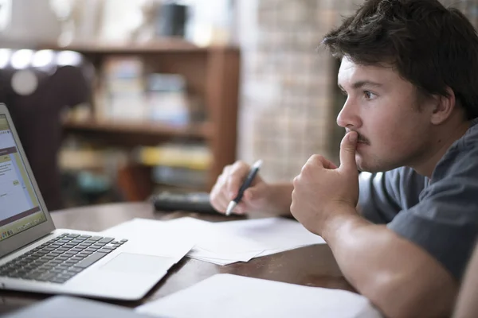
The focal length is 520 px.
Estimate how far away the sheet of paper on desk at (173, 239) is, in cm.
99.1
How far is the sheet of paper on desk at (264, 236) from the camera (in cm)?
106.2
